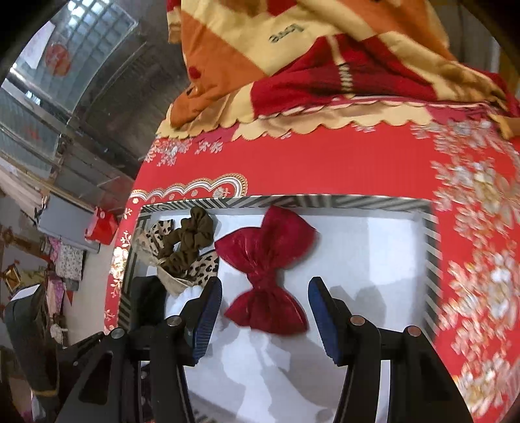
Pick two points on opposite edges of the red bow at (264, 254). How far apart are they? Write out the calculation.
Physical size ≈ 10.6 cm
Edges: (256, 330), (269, 207)
Apparent size = √((269 - 256)² + (330 - 207)²) = 124 px
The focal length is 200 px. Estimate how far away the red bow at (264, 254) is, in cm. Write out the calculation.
Depth = focal length × physical size / apparent size = 200 × 10.6 / 124 = 17.1 cm
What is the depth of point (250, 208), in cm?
19.1
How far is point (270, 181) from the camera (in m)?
0.218
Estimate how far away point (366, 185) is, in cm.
17.3
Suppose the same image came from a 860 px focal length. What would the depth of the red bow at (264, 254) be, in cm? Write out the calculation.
Depth = focal length × physical size / apparent size = 860 × 10.6 / 124 = 73.5 cm
